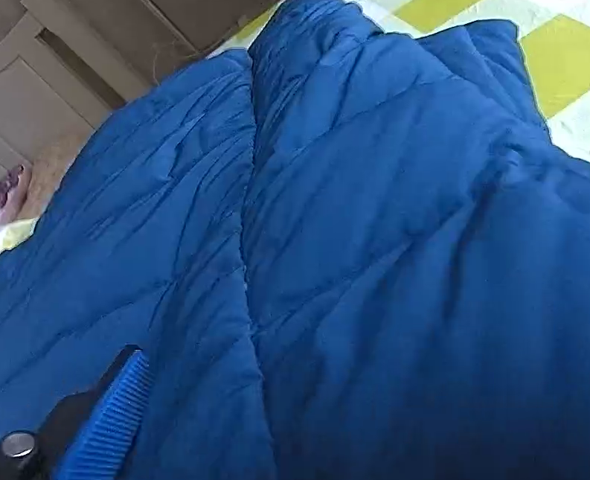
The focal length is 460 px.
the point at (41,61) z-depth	1.02m.
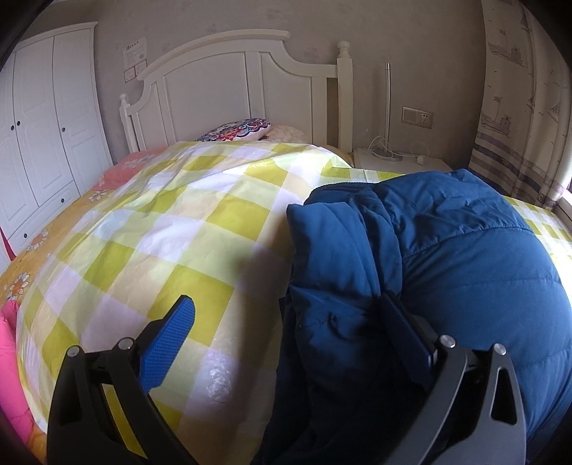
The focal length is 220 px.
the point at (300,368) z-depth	0.10m.
